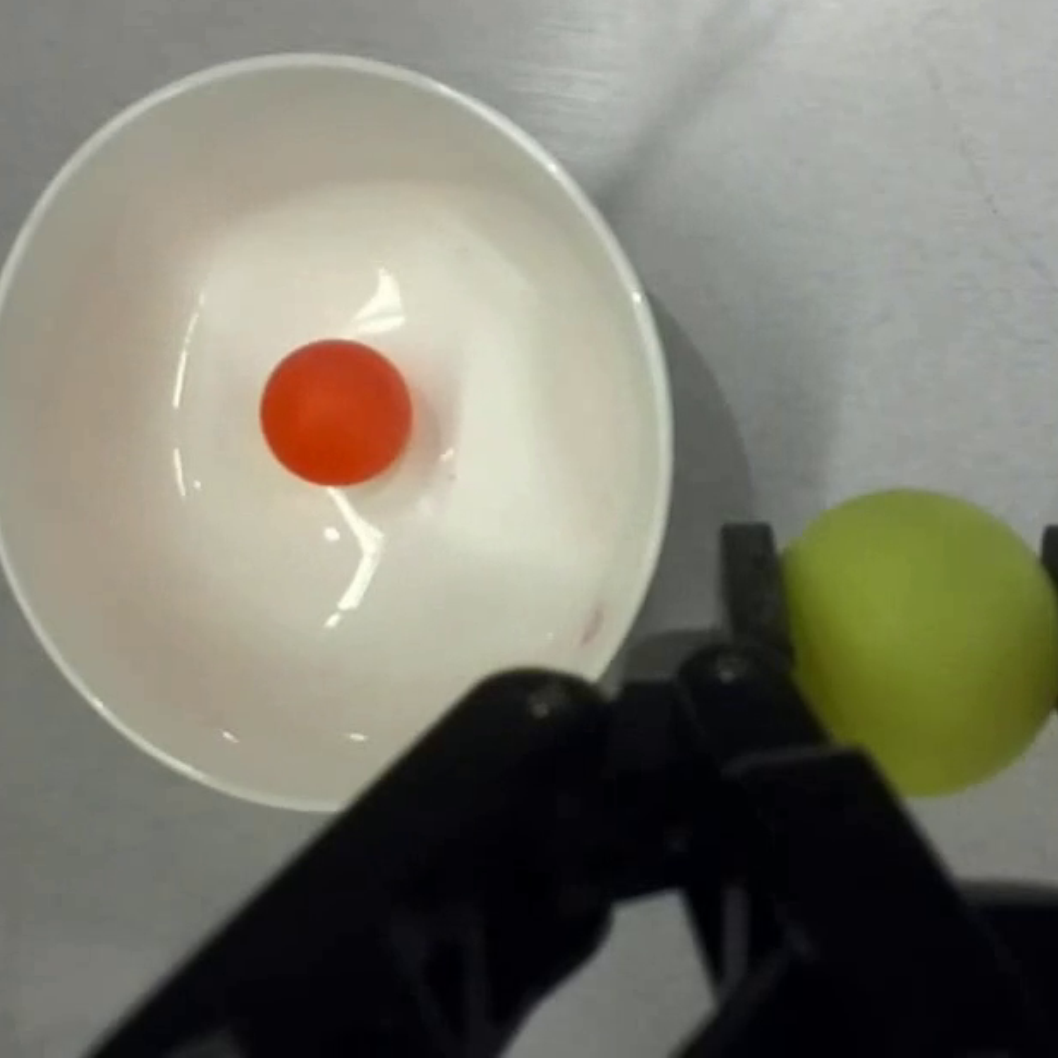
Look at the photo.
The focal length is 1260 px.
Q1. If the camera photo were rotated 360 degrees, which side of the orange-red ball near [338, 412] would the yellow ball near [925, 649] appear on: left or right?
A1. Right.

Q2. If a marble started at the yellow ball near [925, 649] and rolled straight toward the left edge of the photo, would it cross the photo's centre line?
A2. Yes.

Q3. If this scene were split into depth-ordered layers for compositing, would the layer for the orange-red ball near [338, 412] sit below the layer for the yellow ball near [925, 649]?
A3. Yes.

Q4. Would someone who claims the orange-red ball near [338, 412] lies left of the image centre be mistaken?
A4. No.

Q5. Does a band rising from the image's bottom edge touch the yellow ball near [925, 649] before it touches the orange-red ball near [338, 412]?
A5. Yes.

